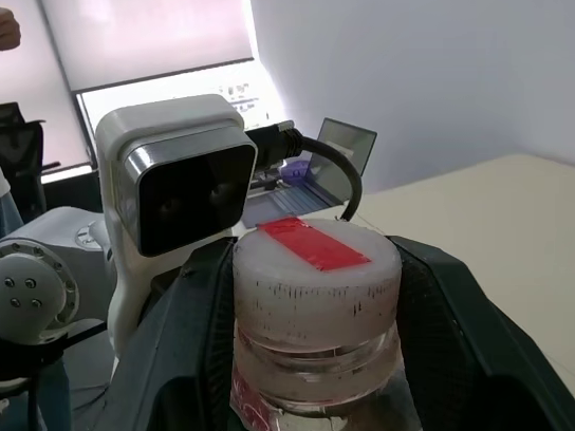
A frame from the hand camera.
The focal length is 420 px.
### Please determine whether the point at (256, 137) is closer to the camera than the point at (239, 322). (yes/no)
no

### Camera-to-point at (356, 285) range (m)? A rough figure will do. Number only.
0.08

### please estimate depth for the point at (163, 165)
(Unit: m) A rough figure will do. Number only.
0.11

